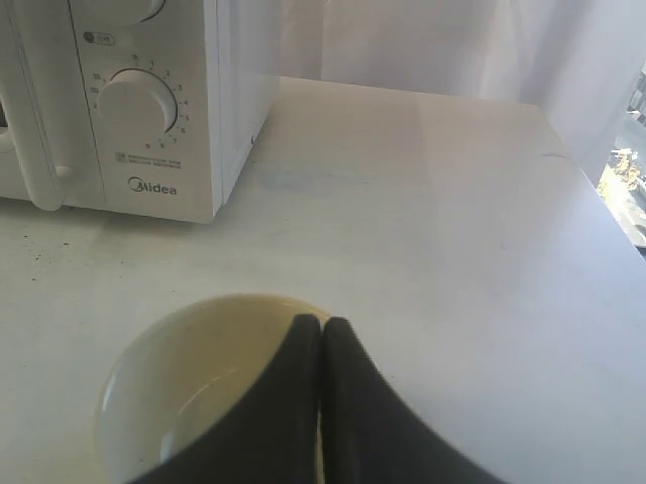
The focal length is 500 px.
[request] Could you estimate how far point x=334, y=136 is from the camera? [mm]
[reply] 590 millimetres
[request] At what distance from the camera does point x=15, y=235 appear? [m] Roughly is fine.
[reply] 0.40 metres
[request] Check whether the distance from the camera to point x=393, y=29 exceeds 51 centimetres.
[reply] yes
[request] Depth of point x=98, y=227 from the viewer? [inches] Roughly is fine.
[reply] 16 inches
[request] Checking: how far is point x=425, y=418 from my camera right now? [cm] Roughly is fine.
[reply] 29 centimetres
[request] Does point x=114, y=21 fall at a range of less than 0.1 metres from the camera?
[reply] no
